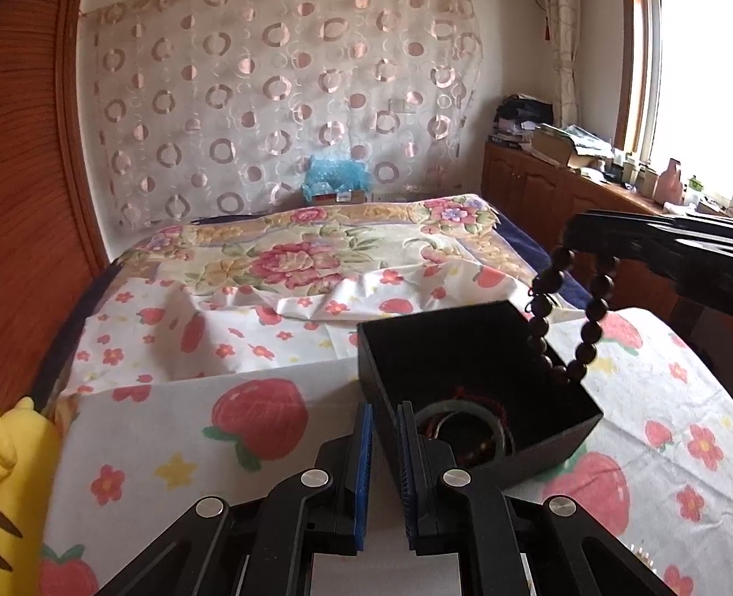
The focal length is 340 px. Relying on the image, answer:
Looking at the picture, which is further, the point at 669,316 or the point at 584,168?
the point at 584,168

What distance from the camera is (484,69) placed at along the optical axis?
1.706 metres

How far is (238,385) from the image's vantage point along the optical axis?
0.864 ft

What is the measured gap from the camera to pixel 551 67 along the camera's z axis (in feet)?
5.178

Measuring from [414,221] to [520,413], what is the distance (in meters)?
1.115

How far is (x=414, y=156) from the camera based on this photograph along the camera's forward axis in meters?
1.946

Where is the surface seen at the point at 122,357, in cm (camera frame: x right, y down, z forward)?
(-52.0, 11.1, 58.1)

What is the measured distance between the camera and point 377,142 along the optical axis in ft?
6.184

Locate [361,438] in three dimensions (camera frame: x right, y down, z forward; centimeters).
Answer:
(-0.2, 4.1, 9.4)

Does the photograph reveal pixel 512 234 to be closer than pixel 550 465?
No

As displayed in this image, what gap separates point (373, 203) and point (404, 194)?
2.600 ft

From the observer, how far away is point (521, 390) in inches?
9.42

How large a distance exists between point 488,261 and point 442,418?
897 millimetres

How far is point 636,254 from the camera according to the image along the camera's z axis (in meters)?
0.109

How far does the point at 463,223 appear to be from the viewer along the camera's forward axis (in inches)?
49.13

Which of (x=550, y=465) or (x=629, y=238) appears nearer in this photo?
(x=629, y=238)

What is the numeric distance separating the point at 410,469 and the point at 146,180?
2.154 metres

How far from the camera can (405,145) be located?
6.254 ft

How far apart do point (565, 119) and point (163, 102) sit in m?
2.293

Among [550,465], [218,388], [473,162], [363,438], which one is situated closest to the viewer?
[363,438]

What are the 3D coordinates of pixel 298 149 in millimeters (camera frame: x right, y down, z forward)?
(-395, -858, 1815)

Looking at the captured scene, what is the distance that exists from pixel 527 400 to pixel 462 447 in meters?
0.068

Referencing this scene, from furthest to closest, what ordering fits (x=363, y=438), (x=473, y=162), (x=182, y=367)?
1. (x=473, y=162)
2. (x=182, y=367)
3. (x=363, y=438)
